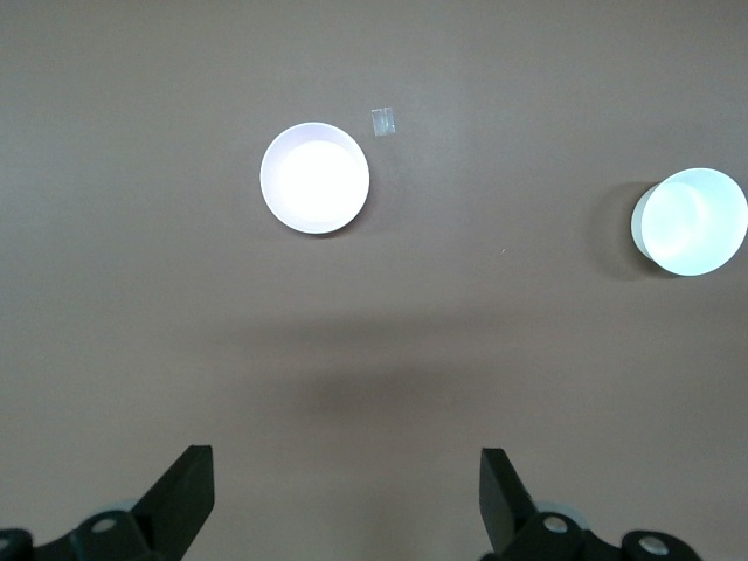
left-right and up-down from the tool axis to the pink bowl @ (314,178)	0.063 m to the left, then 0.155 m up
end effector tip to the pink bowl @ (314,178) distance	0.414 m
